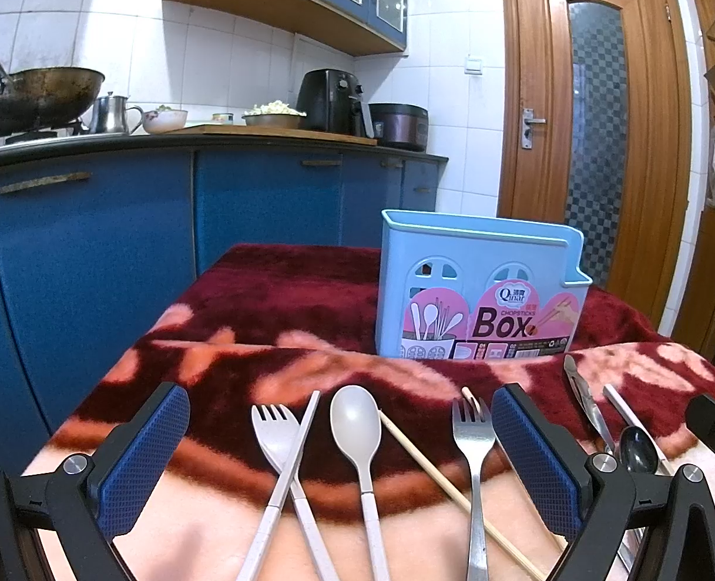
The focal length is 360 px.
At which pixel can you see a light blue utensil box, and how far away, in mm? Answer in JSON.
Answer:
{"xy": [482, 284], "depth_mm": 262}

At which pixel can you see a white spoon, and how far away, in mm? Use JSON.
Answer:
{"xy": [355, 422], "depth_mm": 194}

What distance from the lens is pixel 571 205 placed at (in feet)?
4.33

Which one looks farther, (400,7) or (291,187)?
(400,7)

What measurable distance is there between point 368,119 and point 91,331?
109.7 cm

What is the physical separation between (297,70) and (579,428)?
1597mm

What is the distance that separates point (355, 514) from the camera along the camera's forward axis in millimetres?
143

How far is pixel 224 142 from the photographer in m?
0.62

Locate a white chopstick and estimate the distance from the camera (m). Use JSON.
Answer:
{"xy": [288, 472], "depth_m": 0.156}

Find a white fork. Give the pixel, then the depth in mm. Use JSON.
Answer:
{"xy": [277, 431], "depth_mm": 185}

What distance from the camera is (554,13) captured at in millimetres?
1056

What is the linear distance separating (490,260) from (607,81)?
1.50 meters

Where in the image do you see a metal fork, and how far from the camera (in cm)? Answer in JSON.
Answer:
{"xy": [473, 437], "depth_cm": 17.8}

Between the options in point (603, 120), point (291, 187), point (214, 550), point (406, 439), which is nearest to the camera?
point (214, 550)

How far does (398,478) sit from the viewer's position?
0.542 ft

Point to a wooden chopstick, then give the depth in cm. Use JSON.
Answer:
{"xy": [446, 484], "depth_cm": 15.8}

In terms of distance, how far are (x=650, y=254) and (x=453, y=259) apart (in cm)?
147.8

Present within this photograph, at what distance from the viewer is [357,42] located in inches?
54.06

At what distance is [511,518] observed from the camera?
0.14m

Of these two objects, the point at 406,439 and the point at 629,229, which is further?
the point at 629,229

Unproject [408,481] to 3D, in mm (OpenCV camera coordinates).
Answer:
(26, 96, 164)

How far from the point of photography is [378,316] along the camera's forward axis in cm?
31.5

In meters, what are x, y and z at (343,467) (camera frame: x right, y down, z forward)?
(-0.007, 0.091, 0.171)
